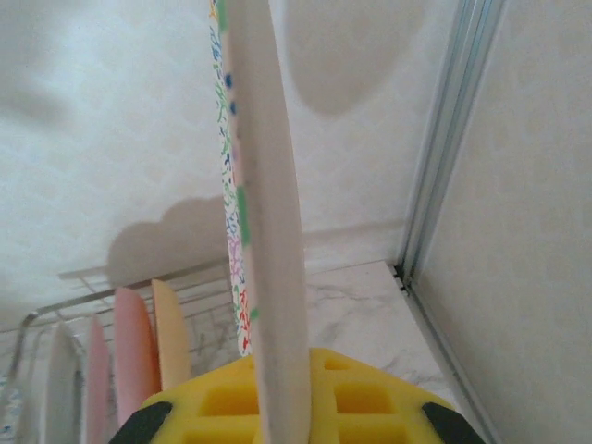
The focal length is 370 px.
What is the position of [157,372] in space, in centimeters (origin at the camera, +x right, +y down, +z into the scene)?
(-13.7, 14.6, 36.0)

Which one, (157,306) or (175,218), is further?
(175,218)

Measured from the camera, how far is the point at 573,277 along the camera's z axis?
1.133 feet

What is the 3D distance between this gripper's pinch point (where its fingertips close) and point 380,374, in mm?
26

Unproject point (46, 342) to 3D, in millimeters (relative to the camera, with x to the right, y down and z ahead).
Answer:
(-397, 188, 574)

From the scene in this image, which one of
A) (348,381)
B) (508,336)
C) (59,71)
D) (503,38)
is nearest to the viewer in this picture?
(348,381)

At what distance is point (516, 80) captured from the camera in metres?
0.371

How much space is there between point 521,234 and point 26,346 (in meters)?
0.722

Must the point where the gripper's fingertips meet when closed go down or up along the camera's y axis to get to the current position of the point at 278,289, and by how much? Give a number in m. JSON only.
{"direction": "up", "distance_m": 0.026}

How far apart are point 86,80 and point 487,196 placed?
46.8 centimetres

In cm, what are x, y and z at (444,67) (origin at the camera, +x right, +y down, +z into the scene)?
(18.0, -19.1, 43.6)

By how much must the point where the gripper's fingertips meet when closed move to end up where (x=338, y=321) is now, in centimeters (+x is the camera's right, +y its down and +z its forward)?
(6.7, 11.9, 49.3)

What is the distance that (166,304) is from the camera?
386 millimetres

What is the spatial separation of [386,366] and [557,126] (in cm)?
37.3

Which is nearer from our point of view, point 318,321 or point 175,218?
point 175,218

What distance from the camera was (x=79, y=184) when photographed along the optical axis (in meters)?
0.438

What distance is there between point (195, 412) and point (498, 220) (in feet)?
1.508

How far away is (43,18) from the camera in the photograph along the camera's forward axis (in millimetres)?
320

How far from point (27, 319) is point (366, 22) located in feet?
2.151

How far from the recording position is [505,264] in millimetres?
436

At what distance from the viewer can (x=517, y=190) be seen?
1.302 feet

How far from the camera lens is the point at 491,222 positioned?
1.474ft

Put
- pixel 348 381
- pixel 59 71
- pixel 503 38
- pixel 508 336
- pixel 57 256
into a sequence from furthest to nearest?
pixel 57 256
pixel 508 336
pixel 503 38
pixel 59 71
pixel 348 381

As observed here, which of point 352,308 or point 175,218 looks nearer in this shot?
point 175,218

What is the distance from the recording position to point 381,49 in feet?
1.339

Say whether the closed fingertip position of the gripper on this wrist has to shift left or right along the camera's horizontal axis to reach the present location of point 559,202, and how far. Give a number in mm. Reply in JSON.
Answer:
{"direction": "right", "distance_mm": 252}

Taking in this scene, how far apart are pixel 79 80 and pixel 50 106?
0.044 metres
